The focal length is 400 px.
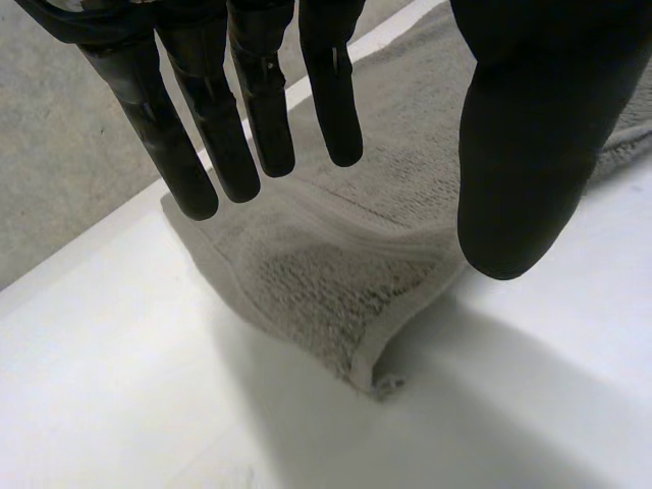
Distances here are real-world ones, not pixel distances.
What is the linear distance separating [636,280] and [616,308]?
2.5 centimetres

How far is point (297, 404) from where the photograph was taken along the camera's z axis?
0.268 m

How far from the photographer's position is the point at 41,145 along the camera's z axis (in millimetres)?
544

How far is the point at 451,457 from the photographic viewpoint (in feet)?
0.703

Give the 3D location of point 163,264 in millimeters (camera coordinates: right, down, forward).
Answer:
(-184, 18, 450)

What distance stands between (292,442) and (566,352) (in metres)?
0.174

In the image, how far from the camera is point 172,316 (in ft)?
1.248

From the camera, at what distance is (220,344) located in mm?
332

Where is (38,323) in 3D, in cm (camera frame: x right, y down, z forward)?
(-33.0, 8.6, 45.2)

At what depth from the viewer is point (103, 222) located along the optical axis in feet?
1.930

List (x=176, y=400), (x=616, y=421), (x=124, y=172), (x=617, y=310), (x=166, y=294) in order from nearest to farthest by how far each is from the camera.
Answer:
1. (x=616, y=421)
2. (x=617, y=310)
3. (x=176, y=400)
4. (x=166, y=294)
5. (x=124, y=172)

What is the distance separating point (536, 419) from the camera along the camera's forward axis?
0.705 feet

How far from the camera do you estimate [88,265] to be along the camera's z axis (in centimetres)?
51.0

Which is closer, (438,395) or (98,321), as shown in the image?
(438,395)

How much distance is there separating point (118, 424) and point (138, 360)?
0.059 m

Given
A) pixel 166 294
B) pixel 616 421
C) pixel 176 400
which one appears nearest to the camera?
pixel 616 421

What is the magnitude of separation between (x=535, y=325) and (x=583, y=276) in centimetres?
5.0

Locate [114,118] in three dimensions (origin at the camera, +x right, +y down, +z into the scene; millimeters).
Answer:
(-310, -189, 579)

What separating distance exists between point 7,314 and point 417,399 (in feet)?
1.692

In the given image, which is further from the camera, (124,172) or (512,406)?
(124,172)

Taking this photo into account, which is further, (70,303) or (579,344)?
(70,303)

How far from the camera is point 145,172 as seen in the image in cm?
61.9

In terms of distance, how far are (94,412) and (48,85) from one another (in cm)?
44.6
